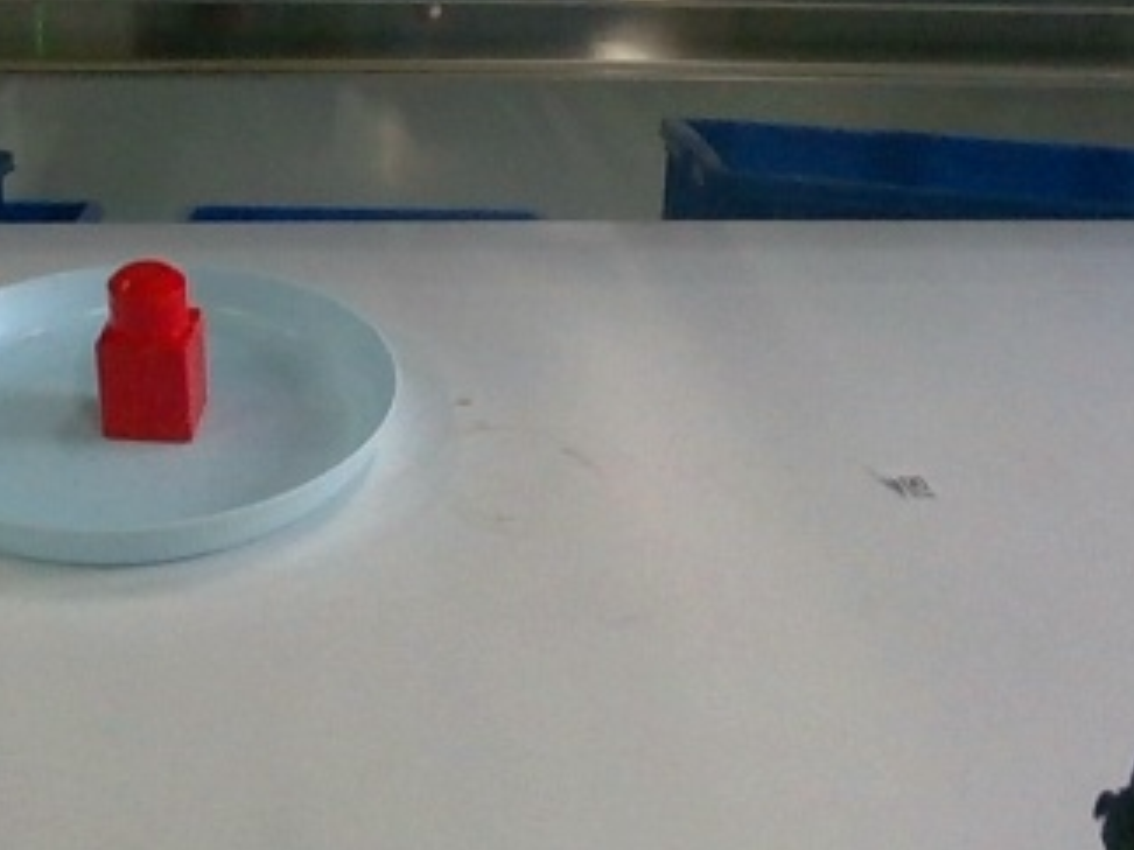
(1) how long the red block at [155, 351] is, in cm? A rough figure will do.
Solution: 6 cm
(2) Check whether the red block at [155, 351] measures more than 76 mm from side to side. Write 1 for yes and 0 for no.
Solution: 0
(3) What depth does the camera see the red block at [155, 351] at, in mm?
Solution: 457 mm
